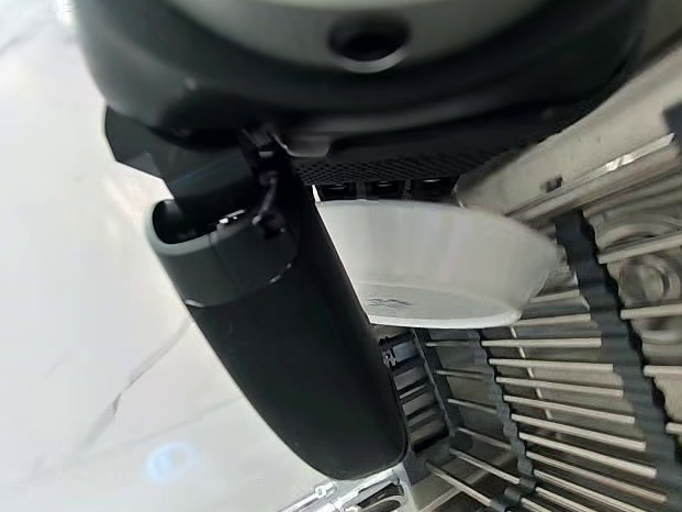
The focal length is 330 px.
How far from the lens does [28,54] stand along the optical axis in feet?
1.541

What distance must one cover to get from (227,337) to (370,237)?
85 mm

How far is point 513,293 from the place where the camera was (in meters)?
0.147

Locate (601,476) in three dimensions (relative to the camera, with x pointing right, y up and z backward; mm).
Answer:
(169, -143, -205)

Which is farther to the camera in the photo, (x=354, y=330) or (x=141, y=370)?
(x=141, y=370)

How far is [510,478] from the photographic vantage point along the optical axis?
0.894ft

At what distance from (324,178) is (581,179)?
0.144 metres

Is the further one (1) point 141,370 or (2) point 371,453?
(1) point 141,370

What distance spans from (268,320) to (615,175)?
16.4 centimetres

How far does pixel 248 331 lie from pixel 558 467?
11.28 inches

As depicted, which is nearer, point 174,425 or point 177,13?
point 177,13

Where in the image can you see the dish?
[444, 270]

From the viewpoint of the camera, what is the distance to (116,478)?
1.221 ft

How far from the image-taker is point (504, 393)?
268mm

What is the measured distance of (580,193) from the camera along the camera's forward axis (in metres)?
0.159

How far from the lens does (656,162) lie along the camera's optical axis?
0.425 feet

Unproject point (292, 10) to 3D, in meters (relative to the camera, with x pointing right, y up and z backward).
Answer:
(-0.006, 0.029, -0.041)

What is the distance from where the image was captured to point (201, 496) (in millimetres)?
388
